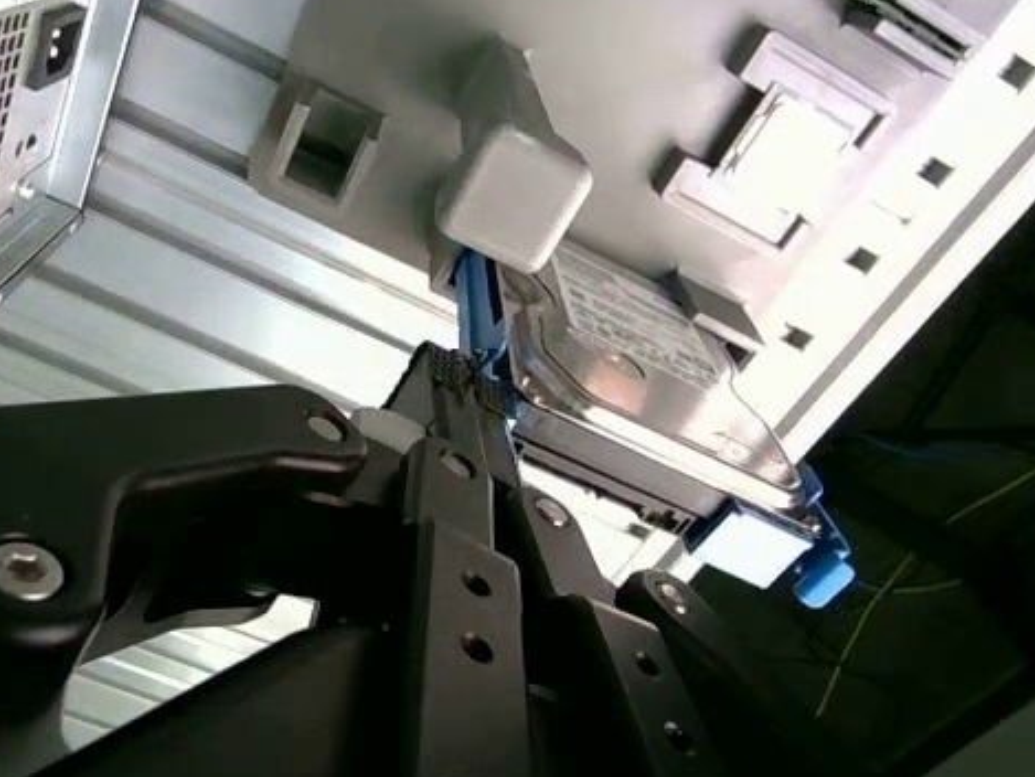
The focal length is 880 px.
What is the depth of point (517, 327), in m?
0.25
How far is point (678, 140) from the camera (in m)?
0.32
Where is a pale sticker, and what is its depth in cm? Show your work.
Pixel: (636, 323)
Endpoints: (558, 284), (714, 362)
Size in pixels = √((714 - 558)² + (362 - 284)²) = 174 px
Actual size ≈ 6.1 cm
Depth = focal length × actual size / size in pixels = 880 × 6.1 / 174 = 30.9 cm
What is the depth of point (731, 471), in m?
0.23
